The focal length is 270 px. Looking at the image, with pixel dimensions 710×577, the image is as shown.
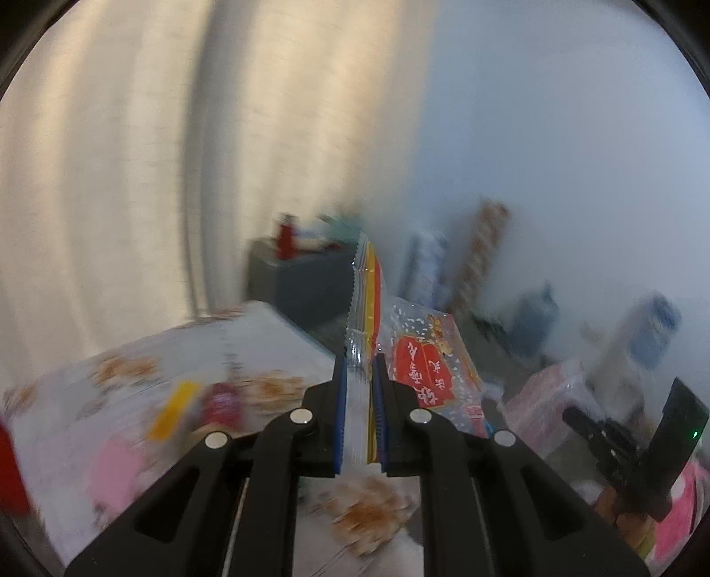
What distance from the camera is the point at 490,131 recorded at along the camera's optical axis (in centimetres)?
128.5

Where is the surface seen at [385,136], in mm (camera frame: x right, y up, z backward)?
(160, 856, -1248)

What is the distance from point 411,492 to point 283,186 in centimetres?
129.7

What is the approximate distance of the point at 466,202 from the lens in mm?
1548

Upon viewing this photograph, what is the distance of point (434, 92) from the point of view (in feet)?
3.485

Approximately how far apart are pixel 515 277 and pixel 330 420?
1.714m

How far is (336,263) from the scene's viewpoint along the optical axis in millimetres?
1280

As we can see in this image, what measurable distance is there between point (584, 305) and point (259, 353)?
66.27 inches

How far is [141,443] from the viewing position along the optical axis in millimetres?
273

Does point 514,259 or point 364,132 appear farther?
point 514,259

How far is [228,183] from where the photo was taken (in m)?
0.890

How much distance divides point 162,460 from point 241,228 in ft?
3.340

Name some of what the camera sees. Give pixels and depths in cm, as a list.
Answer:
- red label [422, 368]: 14.5 cm
- flowered table [199, 355]: 46.5 cm

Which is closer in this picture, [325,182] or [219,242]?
[219,242]

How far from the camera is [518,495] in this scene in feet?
0.142

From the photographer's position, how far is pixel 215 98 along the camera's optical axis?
2.243 ft

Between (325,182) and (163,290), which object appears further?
(325,182)

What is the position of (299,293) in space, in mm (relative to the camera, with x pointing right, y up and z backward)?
(-248, 24, -1200)
